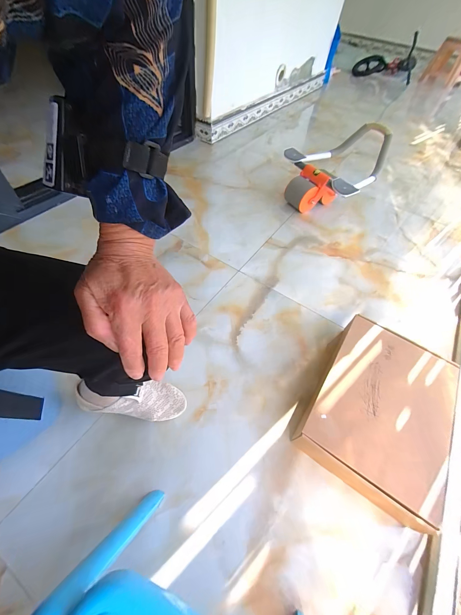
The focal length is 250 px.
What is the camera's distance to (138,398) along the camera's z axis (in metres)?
0.516

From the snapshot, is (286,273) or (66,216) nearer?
(286,273)

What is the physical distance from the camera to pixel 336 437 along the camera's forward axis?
19.00 inches

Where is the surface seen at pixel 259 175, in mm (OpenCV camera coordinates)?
(141, -630, 1209)

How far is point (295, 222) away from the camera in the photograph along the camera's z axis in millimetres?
1020

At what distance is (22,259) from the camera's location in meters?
0.280

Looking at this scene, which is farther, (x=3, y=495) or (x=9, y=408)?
(x=3, y=495)

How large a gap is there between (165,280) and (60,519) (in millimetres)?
515

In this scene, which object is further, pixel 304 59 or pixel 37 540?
pixel 304 59

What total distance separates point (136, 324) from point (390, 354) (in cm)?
60.9

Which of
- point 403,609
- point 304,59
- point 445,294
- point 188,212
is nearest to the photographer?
point 188,212

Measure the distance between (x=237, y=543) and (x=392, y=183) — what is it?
1.560 metres

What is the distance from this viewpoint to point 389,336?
0.632m

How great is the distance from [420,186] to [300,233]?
0.799 m

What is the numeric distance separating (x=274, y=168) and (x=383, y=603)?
142.4 cm

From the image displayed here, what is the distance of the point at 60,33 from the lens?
148 millimetres

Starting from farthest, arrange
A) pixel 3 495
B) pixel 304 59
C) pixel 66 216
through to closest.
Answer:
pixel 304 59
pixel 66 216
pixel 3 495

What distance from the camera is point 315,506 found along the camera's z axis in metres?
0.491

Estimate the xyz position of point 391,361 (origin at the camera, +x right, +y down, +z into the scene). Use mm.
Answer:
(377, 126, 594)

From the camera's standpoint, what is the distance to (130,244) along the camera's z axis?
235 mm

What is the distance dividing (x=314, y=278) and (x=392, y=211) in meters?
0.616

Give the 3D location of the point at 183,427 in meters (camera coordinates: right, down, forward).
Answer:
(-0.103, 0.261, 0.551)

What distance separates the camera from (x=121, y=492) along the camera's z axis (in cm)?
47.6
